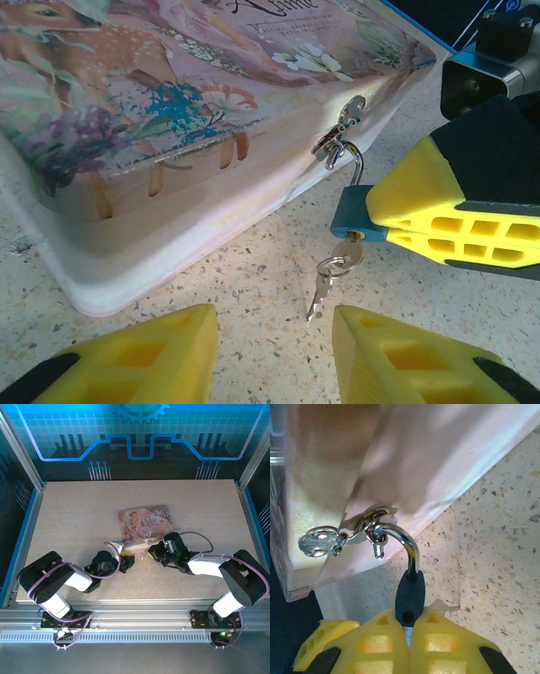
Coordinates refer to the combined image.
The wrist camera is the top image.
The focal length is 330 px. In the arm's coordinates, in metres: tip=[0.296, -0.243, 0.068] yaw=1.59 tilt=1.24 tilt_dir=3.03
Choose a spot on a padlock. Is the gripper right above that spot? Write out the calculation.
Padlock: at (355, 220)
Where the gripper would land: (225, 375)
Error right in the image ≈ 0.039 m
Error up in the image ≈ 0.052 m
Image right, in the arm's axes = (cos(yaw), sin(yaw)) = (cos(1.59), sin(1.59)) = (-0.019, 1.000)
Image up, in the arm's axes = (-sin(yaw), cos(yaw)) = (-1.000, -0.019)
Move = error right × image right + error up × image up = 0.039 × (-0.019, 1.000) + 0.052 × (-1.000, -0.019) = (-0.053, 0.038) m
Goal = tip + move = (0.296, -0.243) + (-0.053, 0.038) = (0.243, -0.205) m
Distance to move = √((-0.053)² + 0.038²) = 0.065 m
Lined up (within 0.02 m)? 0.065 ≥ 0.02, so no
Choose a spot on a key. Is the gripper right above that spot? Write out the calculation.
Key: at (345, 252)
Where the gripper would land: (225, 375)
Error right in the image ≈ 0.038 m
Error up in the image ≈ 0.042 m
Image right, in the arm's axes = (cos(yaw), sin(yaw)) = (cos(1.59), sin(1.59)) = (-0.019, 1.000)
Image up, in the arm's axes = (-sin(yaw), cos(yaw)) = (-1.000, -0.019)
Move = error right × image right + error up × image up = 0.038 × (-0.019, 1.000) + 0.042 × (-1.000, -0.019) = (-0.043, 0.037) m
Goal = tip + move = (0.296, -0.243) + (-0.043, 0.037) = (0.253, -0.206) m
Distance to move = √((-0.043)² + 0.037²) = 0.057 m
Lined up (within 0.02 m)? 0.057 ≥ 0.02, so no
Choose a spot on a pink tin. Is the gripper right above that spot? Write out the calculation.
Pink tin: at (169, 118)
Where the gripper would land: (225, 375)
Error right in the image ≈ -0.041 m
Error up in the image ≈ 0.038 m
Image right, in the arm's axes = (cos(yaw), sin(yaw)) = (cos(1.59), sin(1.59)) = (-0.019, 1.000)
Image up, in the arm's axes = (-sin(yaw), cos(yaw)) = (-1.000, -0.019)
Move = error right × image right + error up × image up = -0.041 × (-0.019, 1.000) + 0.038 × (-1.000, -0.019) = (-0.037, -0.042) m
Goal = tip + move = (0.296, -0.243) + (-0.037, -0.042) = (0.259, -0.285) m
Distance to move = √((-0.037)² + (-0.042)²) = 0.056 m
Lined up (within 0.02 m)? 0.056 ≥ 0.02, so no
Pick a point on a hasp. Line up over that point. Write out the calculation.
Hasp: at (341, 125)
Where the gripper would land: (225, 375)
Error right in the image ≈ 0.031 m
Error up in the image ≈ 0.099 m
Image right, in the arm's axes = (cos(yaw), sin(yaw)) = (cos(1.59), sin(1.59)) = (-0.019, 1.000)
Image up, in the arm's axes = (-sin(yaw), cos(yaw)) = (-1.000, -0.019)
Move = error right × image right + error up × image up = 0.031 × (-0.019, 1.000) + 0.099 × (-1.000, -0.019) = (-0.100, 0.029) m
Goal = tip + move = (0.296, -0.243) + (-0.100, 0.029) = (0.196, -0.214) m
Distance to move = √((-0.100)² + 0.029²) = 0.104 m
Lined up already (within 0.02 m)? 0.104 ≥ 0.02, so no
